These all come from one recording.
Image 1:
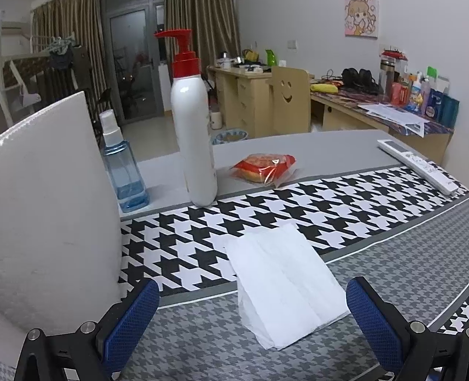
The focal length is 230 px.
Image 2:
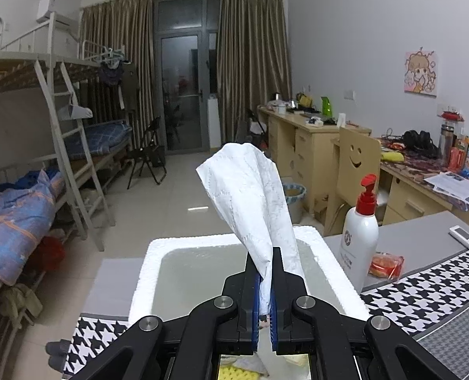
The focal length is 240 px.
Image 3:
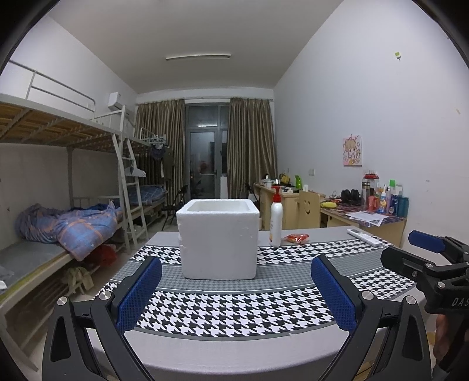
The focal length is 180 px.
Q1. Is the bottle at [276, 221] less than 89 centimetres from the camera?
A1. yes

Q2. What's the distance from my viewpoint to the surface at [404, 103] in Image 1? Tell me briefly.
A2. Roughly 81.6 centimetres from the viewpoint.

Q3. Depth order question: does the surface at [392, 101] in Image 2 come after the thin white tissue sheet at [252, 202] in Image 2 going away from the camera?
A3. yes

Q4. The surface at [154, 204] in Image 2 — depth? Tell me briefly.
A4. It's 231.8 centimetres away.

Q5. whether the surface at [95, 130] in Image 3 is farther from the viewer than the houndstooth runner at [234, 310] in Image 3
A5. yes

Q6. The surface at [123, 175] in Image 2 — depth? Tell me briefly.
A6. It's 312.2 centimetres away.

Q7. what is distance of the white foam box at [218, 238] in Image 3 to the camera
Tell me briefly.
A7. 36.9 centimetres.

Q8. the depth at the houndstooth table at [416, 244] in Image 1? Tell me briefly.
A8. Somewhere near 18.7 centimetres.

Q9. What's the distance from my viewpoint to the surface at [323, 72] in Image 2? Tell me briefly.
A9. Somewhere near 240.7 centimetres.

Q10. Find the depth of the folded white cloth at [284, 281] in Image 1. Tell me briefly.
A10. Maybe 16.3 centimetres.

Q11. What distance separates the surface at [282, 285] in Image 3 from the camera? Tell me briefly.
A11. I'd say 36.4 centimetres.

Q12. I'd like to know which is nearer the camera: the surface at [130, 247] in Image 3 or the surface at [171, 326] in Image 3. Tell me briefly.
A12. Looks like the surface at [171, 326] in Image 3.

